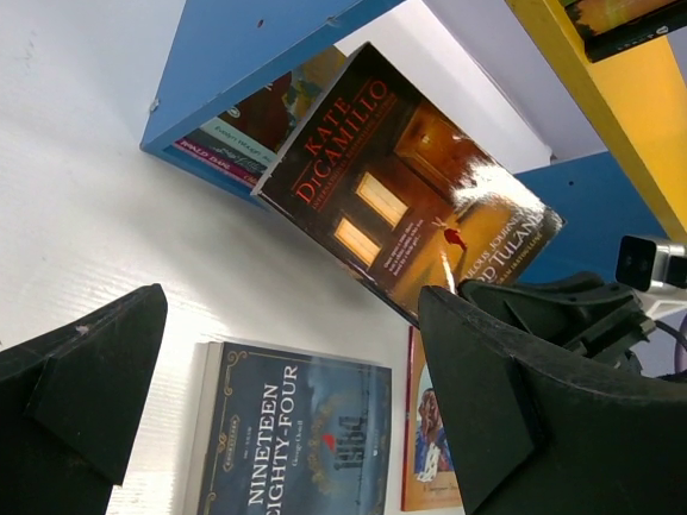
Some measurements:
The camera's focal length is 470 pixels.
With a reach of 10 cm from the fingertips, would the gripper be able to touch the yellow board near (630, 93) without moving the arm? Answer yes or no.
no

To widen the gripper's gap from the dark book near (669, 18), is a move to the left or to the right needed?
left

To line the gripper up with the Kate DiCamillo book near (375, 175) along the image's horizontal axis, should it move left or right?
right

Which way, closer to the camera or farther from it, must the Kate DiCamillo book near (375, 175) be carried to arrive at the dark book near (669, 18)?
closer

